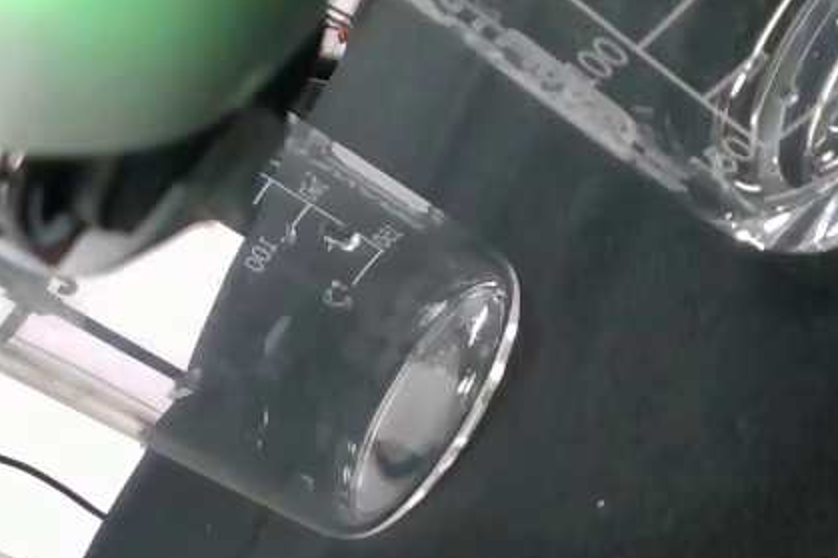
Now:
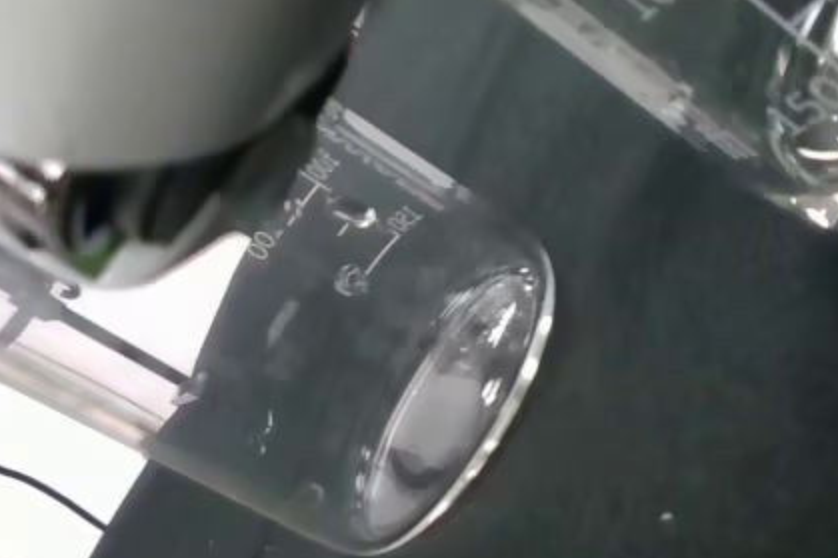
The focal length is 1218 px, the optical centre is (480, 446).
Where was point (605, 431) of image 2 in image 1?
[555, 429]
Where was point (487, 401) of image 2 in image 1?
[459, 400]
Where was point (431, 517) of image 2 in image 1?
[409, 504]
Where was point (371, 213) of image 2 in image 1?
[356, 237]
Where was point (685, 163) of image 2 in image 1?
[634, 189]
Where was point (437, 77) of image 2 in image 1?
[424, 91]
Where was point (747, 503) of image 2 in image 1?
[662, 491]
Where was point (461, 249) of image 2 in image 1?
[436, 265]
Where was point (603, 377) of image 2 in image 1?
[556, 381]
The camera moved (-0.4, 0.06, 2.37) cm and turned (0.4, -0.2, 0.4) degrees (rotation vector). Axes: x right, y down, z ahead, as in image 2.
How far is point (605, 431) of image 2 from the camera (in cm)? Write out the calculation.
In image 1: (555, 429)
Lens distortion: small
With the camera's turn undone = (555, 429) rotated by (-0.4, 0.2, -0.4) degrees = (559, 437)
Shift in x = 559 - 605 = -46 px
Pixels from centre = 559 - 480 = 79 px
Depth = (focal length × move right - pixels from centre × move ahead) / shift = (1218 × (-0.4) - 79 × 2.37) / (-46) = (-487.2 - 187.23) / (-46) = -674.43 / (-46) = 14.7 cm
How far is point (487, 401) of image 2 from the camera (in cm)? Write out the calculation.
In image 1: (459, 400)
Lens distortion: small
With the camera's turn undone = (459, 400) rotated by (-0.4, 0.2, -0.4) degrees = (463, 409)
Shift in x = 463 - 487 = -24 px
Pixels from centre = 463 - 480 = -17 px
Depth = (focal length × move right - pixels from centre × move ahead) / shift = (1218 × (-0.4) - (-17) × 2.37) / (-24) = (-487.2 - (-40.29)) / (-24) = -446.91 / (-24) = 18.6 cm
